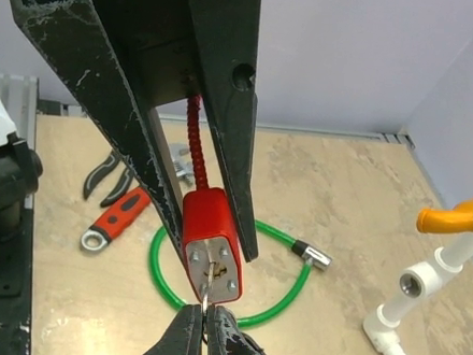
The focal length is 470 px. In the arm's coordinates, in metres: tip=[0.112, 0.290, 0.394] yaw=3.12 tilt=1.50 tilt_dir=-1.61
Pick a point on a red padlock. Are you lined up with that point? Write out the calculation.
Red padlock: at (211, 232)
Going straight down, the gripper lands: below the image
Offset right in the image ≈ -0.001 m
Offset up in the image ≈ 0.029 m
Image right, in the arm's axes = (cos(yaw), sin(yaw)) = (cos(3.12), sin(3.12)) = (-1.000, 0.022)
Image up, in the arm's axes = (-sin(yaw), cos(yaw)) = (-0.022, -1.000)
Move = offset right × image right + offset up × image up = -0.001 × (-1.000, 0.022) + 0.029 × (-0.022, -1.000) = (0.000, -0.029) m
Goal = tip + move = (0.112, 0.290) + (0.000, -0.029) = (0.112, 0.261) m
Length of the move = √(0.000² + (-0.029)²) = 0.029 m
Lined up (within 0.02 m)? 0.029 ≥ 0.02, so no
